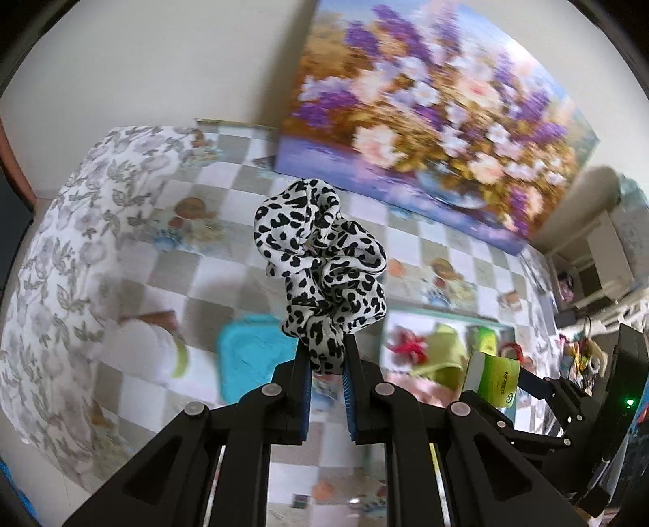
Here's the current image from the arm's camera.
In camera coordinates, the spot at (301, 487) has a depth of 23.0 centimetres.
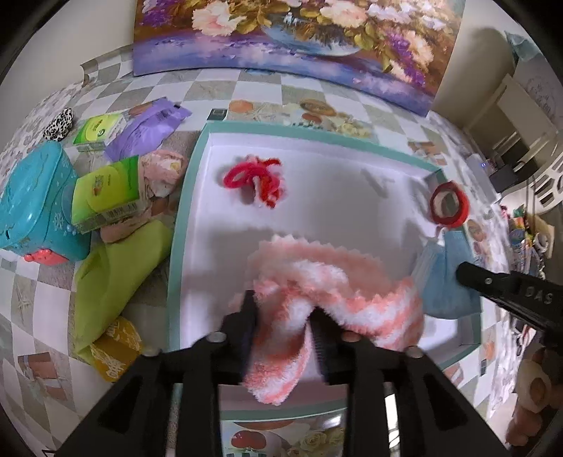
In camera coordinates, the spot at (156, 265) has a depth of 13.8 centimetres.
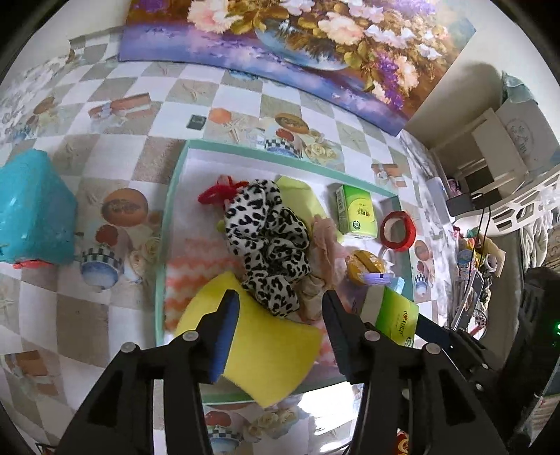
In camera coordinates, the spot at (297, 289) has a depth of 17.2 centimetres.
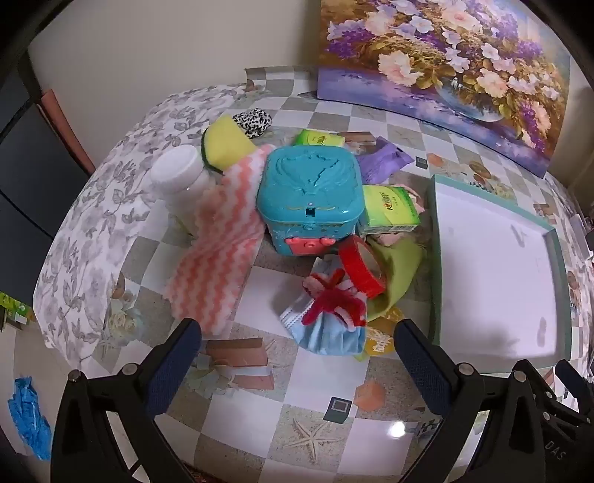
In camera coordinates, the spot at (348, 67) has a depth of 31.4 centimetres.
